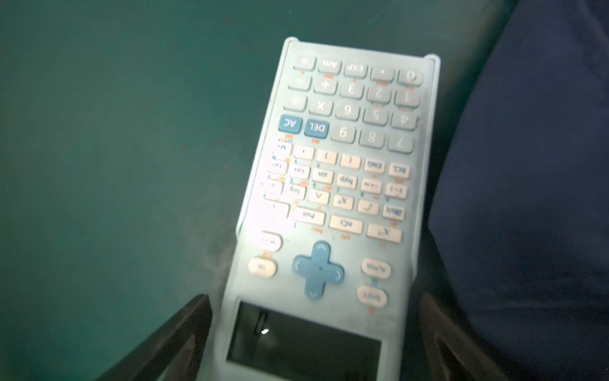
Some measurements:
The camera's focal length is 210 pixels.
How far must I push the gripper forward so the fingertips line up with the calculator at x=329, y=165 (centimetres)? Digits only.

3.3

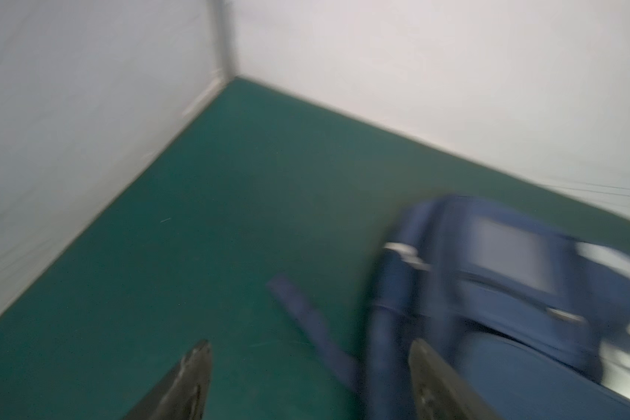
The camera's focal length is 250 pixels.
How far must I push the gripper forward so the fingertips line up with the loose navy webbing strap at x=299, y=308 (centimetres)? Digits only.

15.0

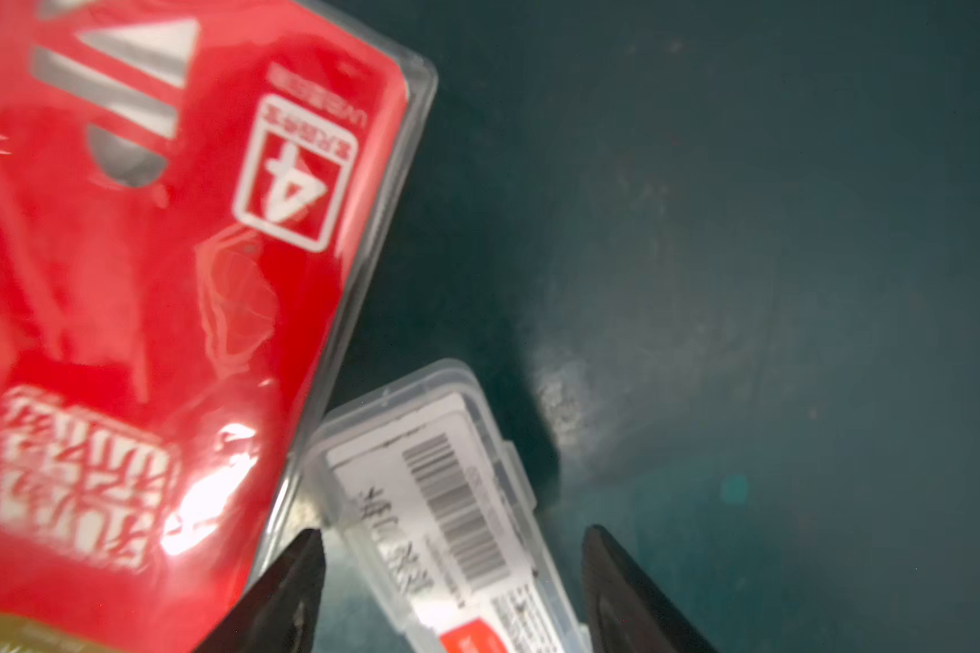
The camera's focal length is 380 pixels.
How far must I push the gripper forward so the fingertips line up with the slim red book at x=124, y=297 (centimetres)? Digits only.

1.0

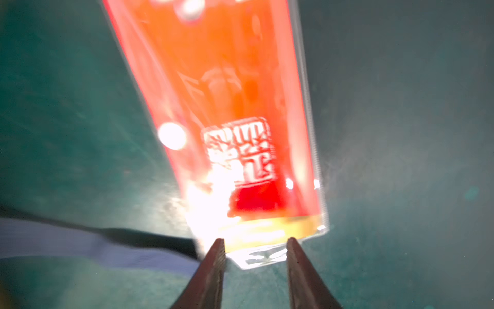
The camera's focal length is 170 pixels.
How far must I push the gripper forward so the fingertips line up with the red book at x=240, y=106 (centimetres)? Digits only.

2.7

